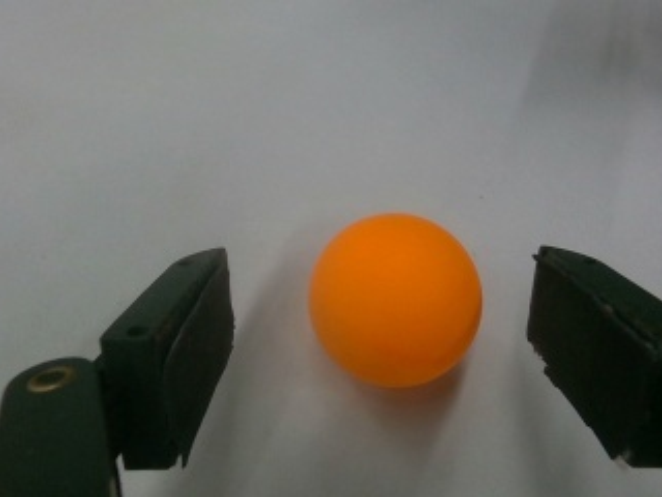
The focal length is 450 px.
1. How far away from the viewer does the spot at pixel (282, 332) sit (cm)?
11.9
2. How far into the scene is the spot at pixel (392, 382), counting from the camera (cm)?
9.8
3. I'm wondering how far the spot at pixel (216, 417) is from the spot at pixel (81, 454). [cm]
5.8
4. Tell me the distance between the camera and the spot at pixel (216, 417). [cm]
10.5
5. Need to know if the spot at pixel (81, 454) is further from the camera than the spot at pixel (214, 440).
no
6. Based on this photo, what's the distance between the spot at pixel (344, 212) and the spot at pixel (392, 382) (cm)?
6.2
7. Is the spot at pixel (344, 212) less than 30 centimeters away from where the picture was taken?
yes
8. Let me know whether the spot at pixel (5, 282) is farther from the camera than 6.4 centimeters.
yes
